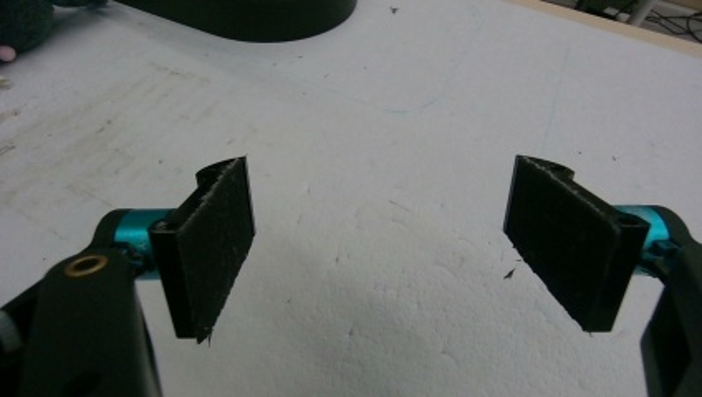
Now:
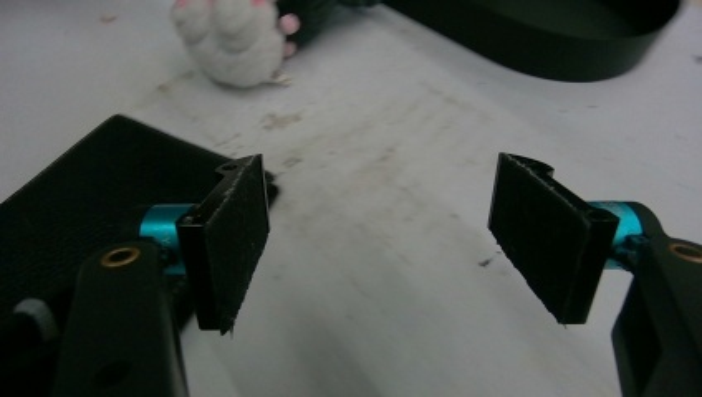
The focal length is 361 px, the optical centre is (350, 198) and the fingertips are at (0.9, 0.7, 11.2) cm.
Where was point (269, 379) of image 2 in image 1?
out of view
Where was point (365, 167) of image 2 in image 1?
[80, 141]
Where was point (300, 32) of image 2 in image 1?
[8, 35]
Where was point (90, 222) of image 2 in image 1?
out of view
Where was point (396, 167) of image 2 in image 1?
[111, 135]
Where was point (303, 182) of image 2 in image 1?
[14, 164]
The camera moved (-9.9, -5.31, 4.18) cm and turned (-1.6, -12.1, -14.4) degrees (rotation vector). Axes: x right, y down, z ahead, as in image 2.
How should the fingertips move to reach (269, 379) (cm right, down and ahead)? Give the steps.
Same point in image 1: out of view, so can't triangulate
Depth by eye ≈ 12.5 cm
Right of the camera = (x - centre x) * depth / focal length = (269 - 350) * 12.5 / 361 = -2.8 cm
Down from the camera = (y - centre y) * depth / focal length = (379 - 198) * 12.5 / 361 = 6.3 cm
Offset = (right, down, depth) - fingertips = (-2.8, 6.3, 12.5) - (0.9, 0.7, 11.2) = (-3.7, 5.6, 1.3) cm
Between the fingers? no
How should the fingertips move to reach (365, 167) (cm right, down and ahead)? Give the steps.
Same point in image 1: (80, 141)
Lens distortion: small
With the camera's turn undone = (80, 141) rotated by (1.6, 12.1, 14.4) degrees = (202, 88)
Parallax in x = 202 - 365 = -163 px
Pixels from centre = 202 - 350 = -148 px
Depth = (focal length * move right - pixels from centre * move ahead) / parallax = (361 * (-9.9) - (-148) * 4.18) / (-163) = (-3573.9 - (-618.64)) / (-163) = -2955.26 / (-163) = 18.1 cm
Right of the camera = (x - centre x) * depth / focal length = (365 - 350) * 18.1 / 361 = 0.8 cm
Down from the camera = (y - centre y) * depth / focal length = (167 - 198) * 18.1 / 361 = -1.6 cm
Offset = (right, down, depth) - fingertips = (0.8, -1.6, 18.1) - (0.9, 0.7, 11.2) = (-0.1, -2.3, 6.9) cm
Between the fingers? no
